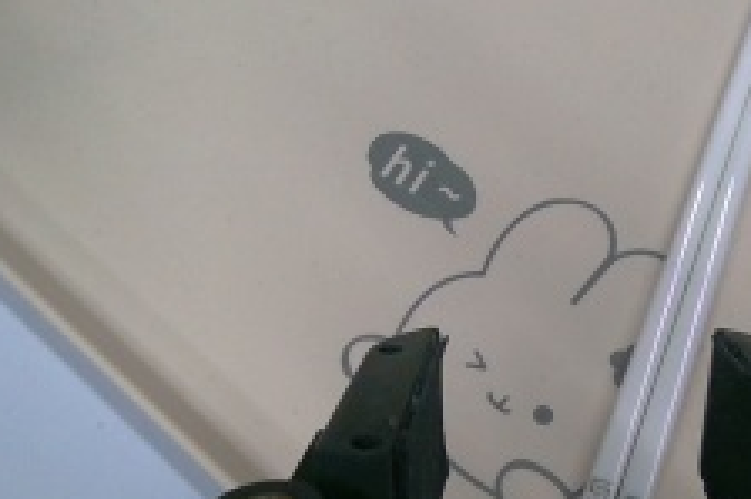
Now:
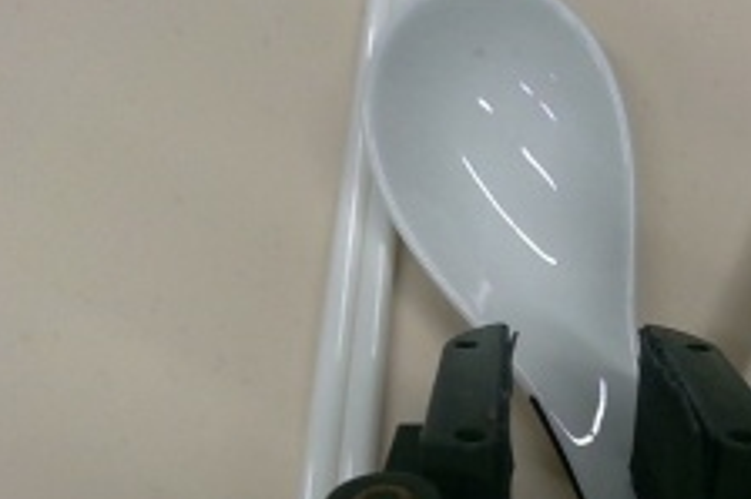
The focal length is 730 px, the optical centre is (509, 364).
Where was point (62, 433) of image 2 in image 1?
[534, 105]
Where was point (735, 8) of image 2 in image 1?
out of view
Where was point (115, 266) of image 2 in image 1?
[592, 14]
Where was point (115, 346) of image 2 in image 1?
[582, 60]
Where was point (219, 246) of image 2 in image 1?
[664, 16]
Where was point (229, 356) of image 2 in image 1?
[658, 82]
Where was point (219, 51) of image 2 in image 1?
out of view
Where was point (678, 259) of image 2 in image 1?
out of view
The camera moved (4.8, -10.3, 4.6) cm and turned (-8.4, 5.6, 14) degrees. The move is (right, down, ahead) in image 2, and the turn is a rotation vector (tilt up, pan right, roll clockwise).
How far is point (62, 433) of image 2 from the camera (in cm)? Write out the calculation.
Same point in image 1: (534, 105)
Lens distortion: small
With the camera's turn undone = (534, 105) rotated by (8.4, -5.6, -14) degrees = (381, -13)
Disparity in y = -13 - 433 = -446 px
Pixels from centre = -13 - 364 = -377 px
Depth = (focal length * move down - pixels from centre * move ahead) / disparity = (730 * (-10.3) - (-377) * 4.6) / (-446) = (-7519 - (-1734.2)) / (-446) = -5784.8 / (-446) = 13.0 cm
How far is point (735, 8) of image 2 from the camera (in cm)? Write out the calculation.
Same point in image 1: out of view, so can't triangulate
Depth by eye ≈ 13.7 cm
